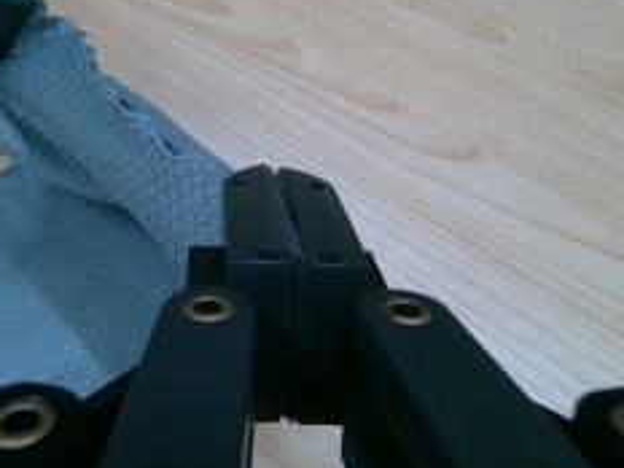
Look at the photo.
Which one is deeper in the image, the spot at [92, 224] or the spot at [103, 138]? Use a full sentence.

Given the spot at [103, 138] and the spot at [92, 224], the farther one from the lens is the spot at [92, 224].

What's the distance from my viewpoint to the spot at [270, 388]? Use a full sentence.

Along the camera's viewing axis, the spot at [270, 388] is 80 millimeters out.

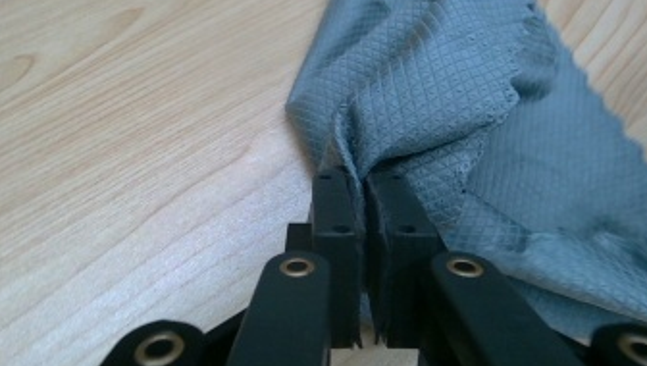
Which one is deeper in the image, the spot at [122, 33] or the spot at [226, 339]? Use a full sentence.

Given the spot at [226, 339] and the spot at [122, 33], the farther one from the lens is the spot at [122, 33].

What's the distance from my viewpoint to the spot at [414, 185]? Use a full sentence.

Along the camera's viewing axis, the spot at [414, 185] is 121 millimeters out.

